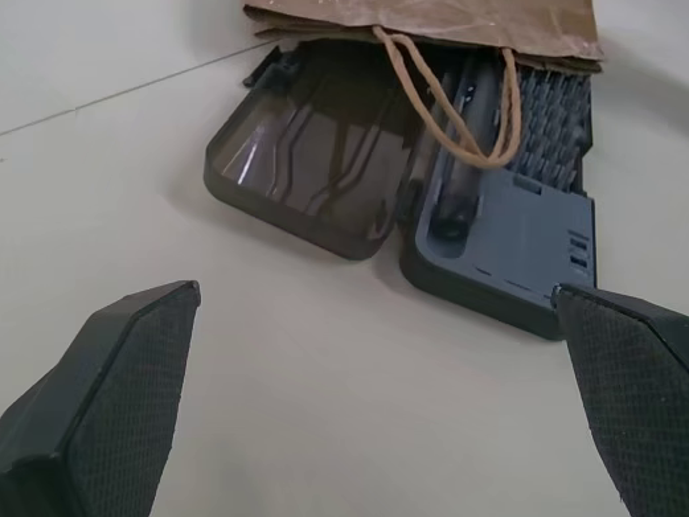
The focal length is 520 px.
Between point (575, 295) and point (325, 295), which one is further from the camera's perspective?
point (325, 295)

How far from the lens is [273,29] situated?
0.262m

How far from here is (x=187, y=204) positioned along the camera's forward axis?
21.2 cm

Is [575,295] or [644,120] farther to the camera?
[644,120]

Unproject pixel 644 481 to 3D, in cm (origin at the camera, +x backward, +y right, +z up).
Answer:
(-7.4, 4.2, -3.2)

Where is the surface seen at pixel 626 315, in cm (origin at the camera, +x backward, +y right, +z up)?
(-8.0, 4.3, -0.9)

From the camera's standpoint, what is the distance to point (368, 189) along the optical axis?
225 millimetres

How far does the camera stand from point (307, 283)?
20.1 cm

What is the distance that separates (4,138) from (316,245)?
13.7 cm

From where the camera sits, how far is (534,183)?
0.800 ft

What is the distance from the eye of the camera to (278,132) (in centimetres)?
23.3

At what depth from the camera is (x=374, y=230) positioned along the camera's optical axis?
0.211 metres

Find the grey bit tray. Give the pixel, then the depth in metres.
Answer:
[513,232], 0.220 metres

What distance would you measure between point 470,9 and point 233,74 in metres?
0.134

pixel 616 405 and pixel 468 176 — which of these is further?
pixel 468 176

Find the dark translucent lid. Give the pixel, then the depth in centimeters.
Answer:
(304, 151), 23.0 centimeters

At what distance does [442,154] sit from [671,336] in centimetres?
17.8

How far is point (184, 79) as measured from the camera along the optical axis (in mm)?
259

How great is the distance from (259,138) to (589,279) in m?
0.150
